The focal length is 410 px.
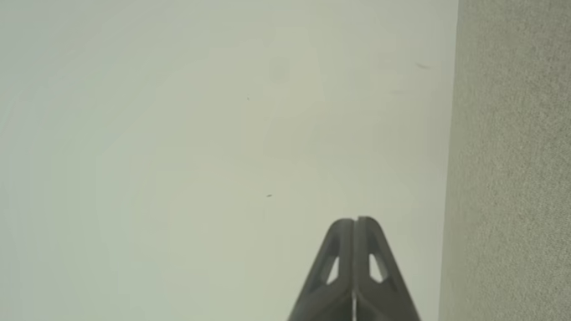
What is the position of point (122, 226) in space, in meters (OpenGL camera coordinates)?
(-0.166, -0.071, -0.461)

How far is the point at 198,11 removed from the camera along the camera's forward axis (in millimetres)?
404

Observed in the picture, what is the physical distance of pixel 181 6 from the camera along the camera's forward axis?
15.83 inches

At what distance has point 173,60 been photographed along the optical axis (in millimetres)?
409

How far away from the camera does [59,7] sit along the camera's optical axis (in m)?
0.414

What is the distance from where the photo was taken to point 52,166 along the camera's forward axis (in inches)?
17.16

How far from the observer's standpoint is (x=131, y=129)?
0.423 m

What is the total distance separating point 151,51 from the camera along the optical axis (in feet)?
1.333

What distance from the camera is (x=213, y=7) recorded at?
40.5cm

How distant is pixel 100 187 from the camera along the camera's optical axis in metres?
0.449

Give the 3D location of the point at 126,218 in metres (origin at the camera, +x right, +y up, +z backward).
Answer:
(-0.160, -0.062, -0.458)
